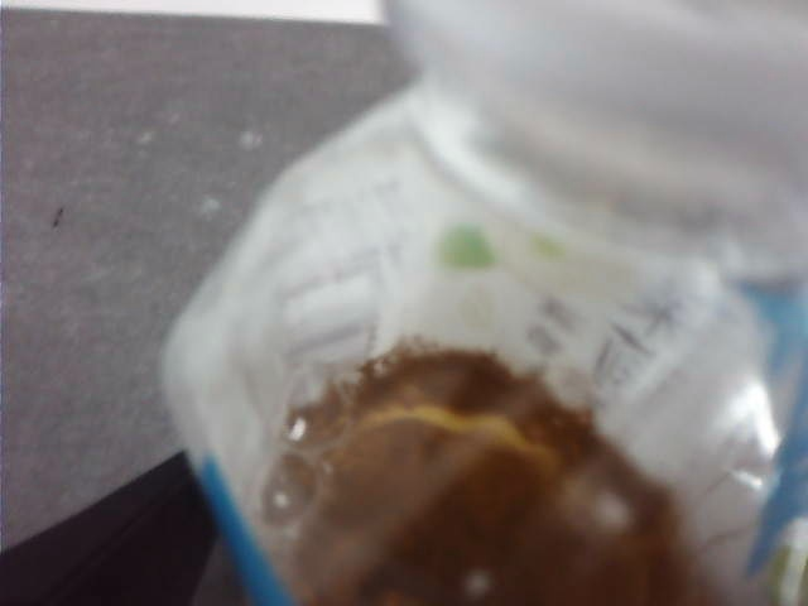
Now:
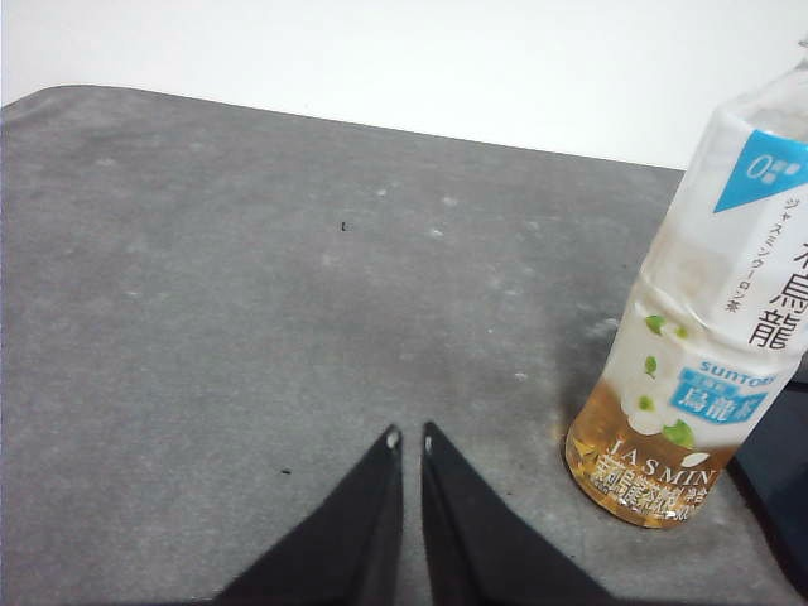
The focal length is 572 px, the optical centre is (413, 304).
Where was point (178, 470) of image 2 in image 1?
out of view
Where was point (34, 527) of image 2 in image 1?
out of view
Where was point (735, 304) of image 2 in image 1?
out of view
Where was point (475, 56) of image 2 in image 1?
out of view
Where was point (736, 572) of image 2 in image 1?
out of view
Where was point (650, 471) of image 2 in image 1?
out of view
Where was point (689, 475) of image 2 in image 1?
out of view
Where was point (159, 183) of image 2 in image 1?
out of view
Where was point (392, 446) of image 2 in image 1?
on the gripper
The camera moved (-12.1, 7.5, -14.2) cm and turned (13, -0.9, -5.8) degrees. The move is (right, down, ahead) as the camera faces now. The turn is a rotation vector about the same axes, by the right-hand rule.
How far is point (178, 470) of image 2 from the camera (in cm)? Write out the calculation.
Match in image 1: out of view, so can't triangulate
Depth ≈ 24.8 cm
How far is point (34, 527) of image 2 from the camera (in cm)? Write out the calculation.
Match in image 1: out of view, so can't triangulate
Depth ≈ 21.7 cm
